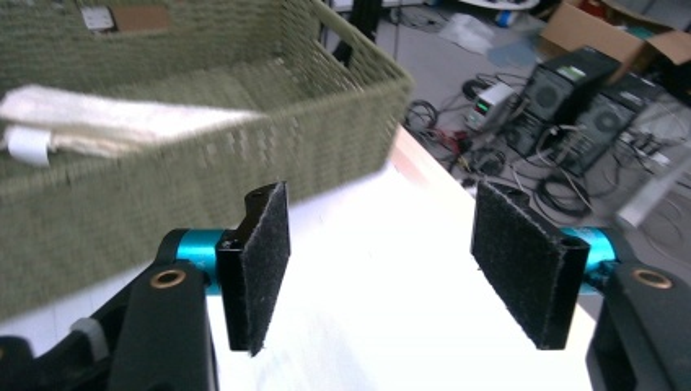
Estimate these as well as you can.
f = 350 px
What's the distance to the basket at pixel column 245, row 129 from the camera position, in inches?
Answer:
~9.8 inches
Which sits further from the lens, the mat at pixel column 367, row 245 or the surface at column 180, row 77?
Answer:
the surface at column 180, row 77
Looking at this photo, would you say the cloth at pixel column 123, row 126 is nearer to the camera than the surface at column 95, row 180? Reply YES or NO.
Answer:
NO
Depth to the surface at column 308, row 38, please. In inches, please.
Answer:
~17.2 inches
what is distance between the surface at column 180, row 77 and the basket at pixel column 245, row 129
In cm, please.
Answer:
~27.4 centimetres
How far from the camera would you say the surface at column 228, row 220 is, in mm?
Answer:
~311 millimetres
